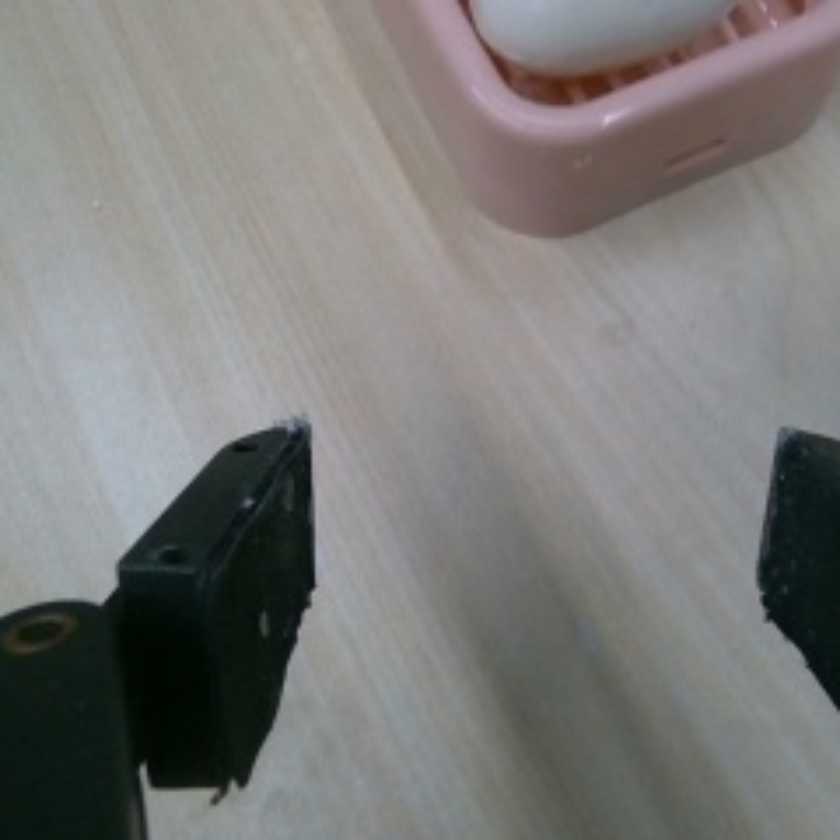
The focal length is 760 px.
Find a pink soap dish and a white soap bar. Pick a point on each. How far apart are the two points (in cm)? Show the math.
Pink soap dish: pixel (565, 148), depth ≈ 13.8 cm
White soap bar: pixel (561, 36), depth ≈ 13.2 cm
Offset across the image ≈ 1.8 cm
Depth offset = 13.8 - 13.2 = 0.6 cm
Distance = sqrt(offset across the image^2 + depth offset^2) = sqrt(1.8^2 + 0.6^2) = 1.9 cm
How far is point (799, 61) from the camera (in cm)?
13.7
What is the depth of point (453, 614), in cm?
14.9
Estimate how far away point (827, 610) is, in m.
0.082
